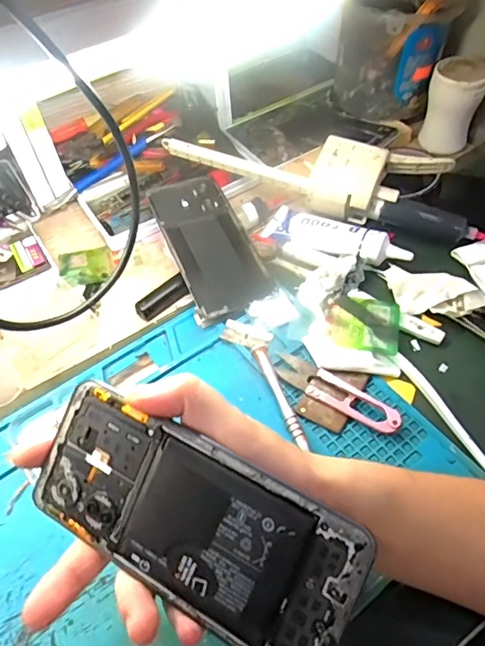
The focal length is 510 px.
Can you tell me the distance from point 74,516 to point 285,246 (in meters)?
0.302

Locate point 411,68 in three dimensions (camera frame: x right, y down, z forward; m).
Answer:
(0.176, -0.265, 0.523)

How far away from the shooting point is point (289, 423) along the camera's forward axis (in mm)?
363

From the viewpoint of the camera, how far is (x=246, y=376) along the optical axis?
397mm

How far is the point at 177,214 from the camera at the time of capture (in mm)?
470

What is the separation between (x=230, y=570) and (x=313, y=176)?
0.351m

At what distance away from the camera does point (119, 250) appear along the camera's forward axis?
0.491 m

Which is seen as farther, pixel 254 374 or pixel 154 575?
pixel 254 374

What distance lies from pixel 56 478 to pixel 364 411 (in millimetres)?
220

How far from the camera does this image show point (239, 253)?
0.455 m

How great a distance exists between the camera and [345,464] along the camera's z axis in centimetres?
26.5

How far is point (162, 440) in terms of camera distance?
0.784 feet

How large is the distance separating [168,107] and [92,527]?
50.4 cm

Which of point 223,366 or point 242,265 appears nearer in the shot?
point 223,366

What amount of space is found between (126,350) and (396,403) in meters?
0.216

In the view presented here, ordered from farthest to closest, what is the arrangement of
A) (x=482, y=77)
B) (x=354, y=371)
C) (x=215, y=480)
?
1. (x=482, y=77)
2. (x=354, y=371)
3. (x=215, y=480)

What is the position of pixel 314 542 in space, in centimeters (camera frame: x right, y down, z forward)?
(3.0, 9.1, 21.1)

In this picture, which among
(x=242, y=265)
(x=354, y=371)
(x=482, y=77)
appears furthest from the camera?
(x=482, y=77)

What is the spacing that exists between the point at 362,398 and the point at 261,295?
0.122m

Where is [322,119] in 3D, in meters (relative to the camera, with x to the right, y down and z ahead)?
(0.092, -0.233, 0.576)

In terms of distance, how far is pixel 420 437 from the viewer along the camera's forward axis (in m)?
0.357

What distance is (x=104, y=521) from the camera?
244mm

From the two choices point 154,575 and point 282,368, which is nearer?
point 154,575
